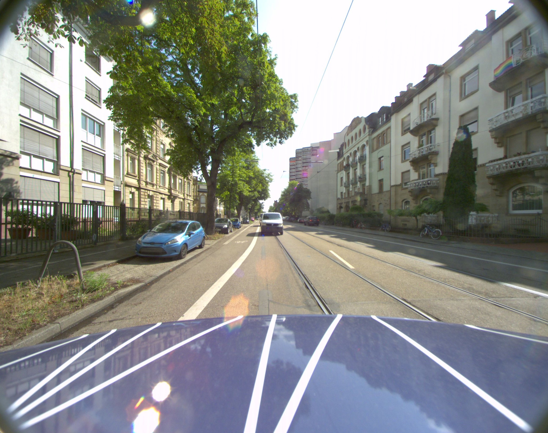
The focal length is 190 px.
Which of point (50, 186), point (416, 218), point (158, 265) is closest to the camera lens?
point (158, 265)

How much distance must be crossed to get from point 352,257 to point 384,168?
26.5 m

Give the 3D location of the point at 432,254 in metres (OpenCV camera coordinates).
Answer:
(7.18, 1.62, 8.75)

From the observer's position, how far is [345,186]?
1583 inches

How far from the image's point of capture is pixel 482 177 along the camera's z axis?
1596 cm

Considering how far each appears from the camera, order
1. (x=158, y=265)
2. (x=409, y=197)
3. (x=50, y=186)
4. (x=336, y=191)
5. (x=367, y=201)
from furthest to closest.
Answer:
(x=336, y=191)
(x=367, y=201)
(x=409, y=197)
(x=50, y=186)
(x=158, y=265)

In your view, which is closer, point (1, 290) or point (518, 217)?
point (1, 290)

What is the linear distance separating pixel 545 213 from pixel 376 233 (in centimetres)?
970

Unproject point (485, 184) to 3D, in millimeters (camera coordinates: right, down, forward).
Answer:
(17205, -2814, 15745)

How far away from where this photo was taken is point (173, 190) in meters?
28.9

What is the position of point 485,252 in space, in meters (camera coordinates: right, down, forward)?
(10.19, 1.63, 9.31)

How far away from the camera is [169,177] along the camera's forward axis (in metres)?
28.5

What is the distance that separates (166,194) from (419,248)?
2957 centimetres

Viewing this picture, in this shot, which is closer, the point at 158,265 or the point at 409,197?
the point at 158,265

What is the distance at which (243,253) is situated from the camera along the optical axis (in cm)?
870

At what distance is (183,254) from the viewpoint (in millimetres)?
7519

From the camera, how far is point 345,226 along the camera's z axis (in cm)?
2812

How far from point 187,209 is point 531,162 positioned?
130 feet

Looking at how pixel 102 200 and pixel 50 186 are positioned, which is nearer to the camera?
pixel 50 186

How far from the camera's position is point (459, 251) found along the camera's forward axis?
9.71 meters

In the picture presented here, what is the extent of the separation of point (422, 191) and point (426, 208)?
8311 mm

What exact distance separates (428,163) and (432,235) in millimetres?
11868

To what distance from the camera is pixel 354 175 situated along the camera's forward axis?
3755cm
